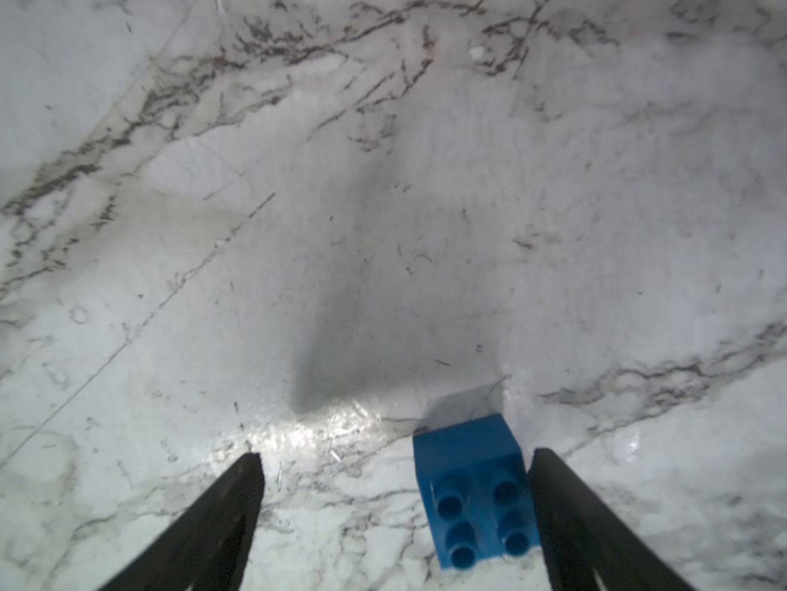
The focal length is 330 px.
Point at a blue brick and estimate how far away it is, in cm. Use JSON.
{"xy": [470, 466], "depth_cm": 9.5}
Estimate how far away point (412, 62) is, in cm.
9.6
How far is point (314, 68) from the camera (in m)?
0.097
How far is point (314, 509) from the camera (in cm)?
12.0
